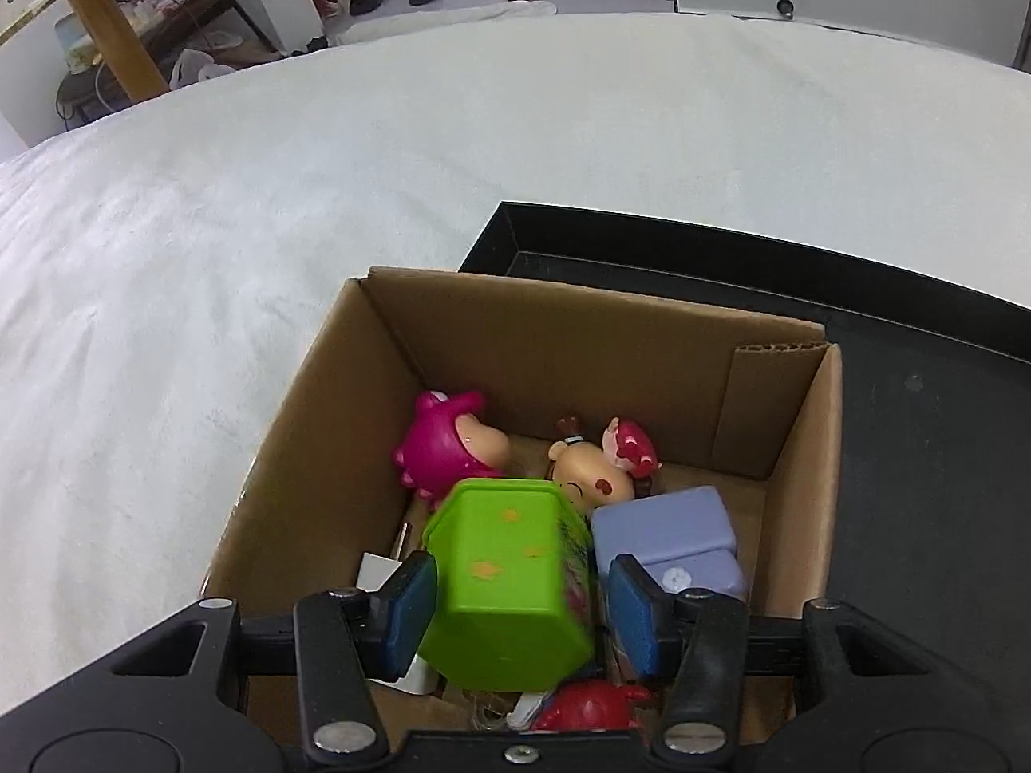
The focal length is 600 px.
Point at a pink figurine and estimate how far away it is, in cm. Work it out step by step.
Location: (444, 449)
Opposite edges: (396, 463), (483, 424)
Size in pixels = sqrt((483 - 396)^2 + (463 - 424)^2) = 95 px
Real size ≈ 3.3 cm
Distance from the camera = focal length * real size / size in pixels = 600 * 3.3 / 95 = 20.8 cm
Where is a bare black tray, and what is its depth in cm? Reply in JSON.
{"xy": [989, 507], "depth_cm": 18.6}
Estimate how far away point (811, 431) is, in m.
0.141
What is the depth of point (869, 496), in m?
0.200
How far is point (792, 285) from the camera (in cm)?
24.3
